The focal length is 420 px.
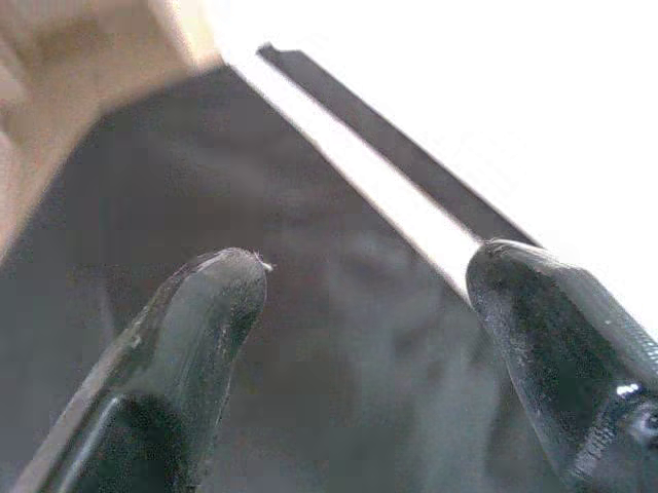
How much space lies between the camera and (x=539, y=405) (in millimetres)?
74

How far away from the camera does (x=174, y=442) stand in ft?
0.200

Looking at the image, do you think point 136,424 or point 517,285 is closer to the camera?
point 136,424

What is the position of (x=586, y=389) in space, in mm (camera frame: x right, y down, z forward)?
(39, 23, 63)

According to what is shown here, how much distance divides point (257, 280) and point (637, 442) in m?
0.073

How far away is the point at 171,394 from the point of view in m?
0.059

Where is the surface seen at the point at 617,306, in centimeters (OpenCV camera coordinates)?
(4.5, 1.0, 6.6)

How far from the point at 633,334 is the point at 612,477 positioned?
2.1 cm

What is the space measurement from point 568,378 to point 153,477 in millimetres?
65

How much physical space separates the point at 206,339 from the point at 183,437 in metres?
0.015

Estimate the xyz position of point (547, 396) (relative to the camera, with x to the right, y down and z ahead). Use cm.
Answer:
(3.7, 2.7, 7.2)

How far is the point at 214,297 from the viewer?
0.074 m

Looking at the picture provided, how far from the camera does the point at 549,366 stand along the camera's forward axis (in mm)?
71

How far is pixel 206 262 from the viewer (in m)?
0.083

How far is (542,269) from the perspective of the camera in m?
0.074

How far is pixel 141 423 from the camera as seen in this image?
0.057 m

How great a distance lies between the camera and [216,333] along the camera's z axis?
0.234 ft

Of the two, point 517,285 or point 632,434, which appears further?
point 517,285

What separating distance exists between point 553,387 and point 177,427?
6.1cm

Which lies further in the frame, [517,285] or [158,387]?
[517,285]

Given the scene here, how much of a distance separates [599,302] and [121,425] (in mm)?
73
